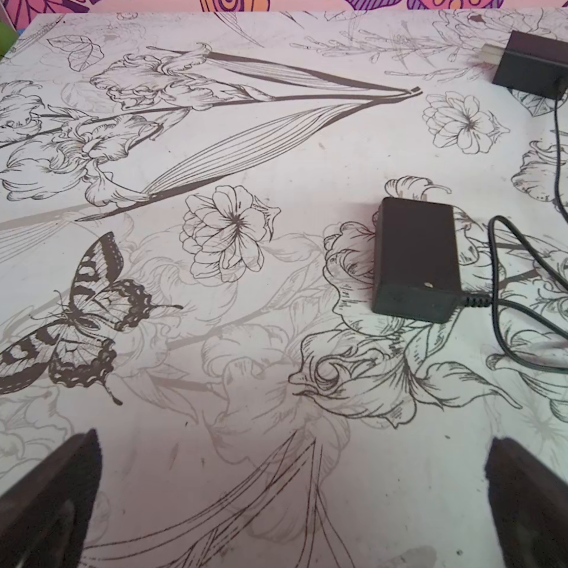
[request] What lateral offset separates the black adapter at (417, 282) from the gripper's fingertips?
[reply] 5.5 centimetres to the right.
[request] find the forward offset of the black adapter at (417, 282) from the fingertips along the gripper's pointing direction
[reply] 7.9 centimetres.
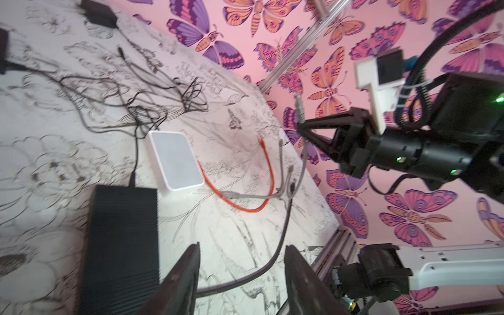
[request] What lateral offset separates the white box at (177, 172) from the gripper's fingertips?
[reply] 9.8 centimetres to the left.
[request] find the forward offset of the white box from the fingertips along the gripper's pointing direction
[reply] 17.7 centimetres.
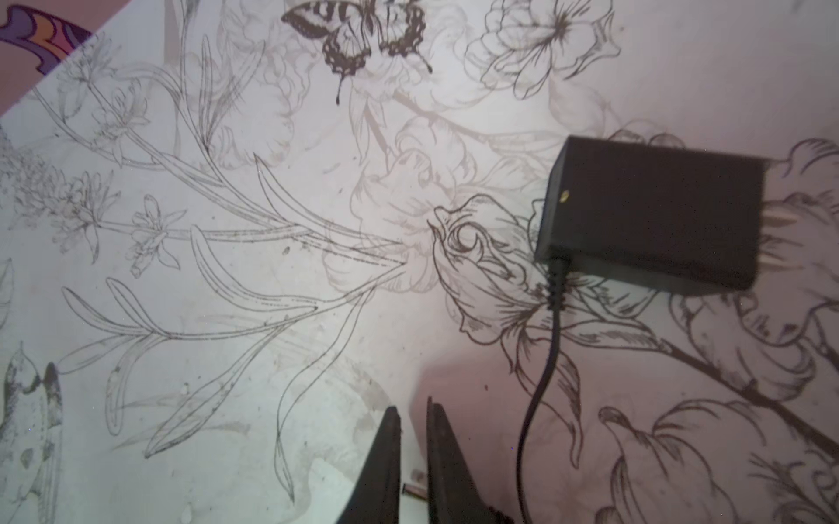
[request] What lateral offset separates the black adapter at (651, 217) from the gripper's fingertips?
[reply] 6.7 centimetres to the right.
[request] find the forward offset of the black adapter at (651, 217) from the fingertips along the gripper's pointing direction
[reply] 1.5 centimetres.
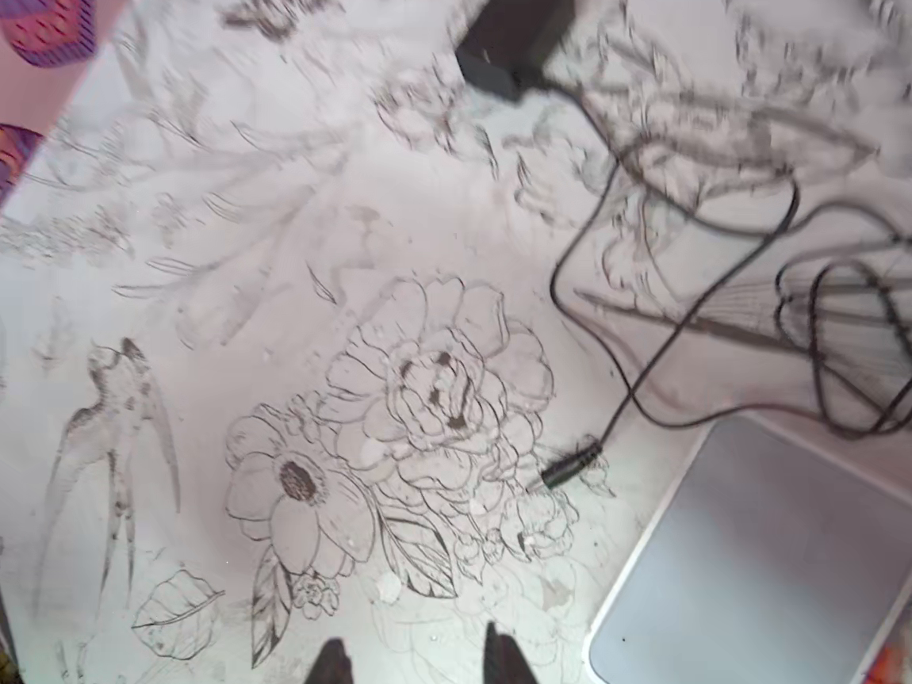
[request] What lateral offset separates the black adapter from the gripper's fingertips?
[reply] 5.5 centimetres to the right.
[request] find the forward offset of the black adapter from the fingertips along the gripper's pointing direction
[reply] 22.5 centimetres.
